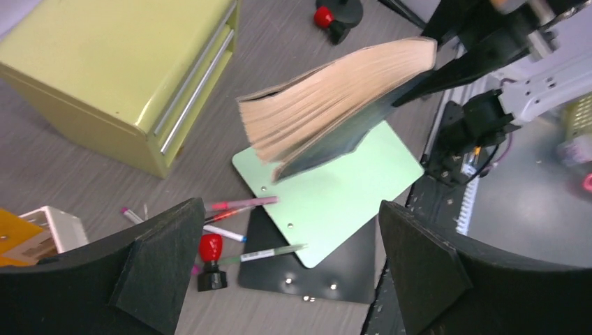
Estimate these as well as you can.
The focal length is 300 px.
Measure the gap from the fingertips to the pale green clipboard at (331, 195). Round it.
38 cm from the fingertips.
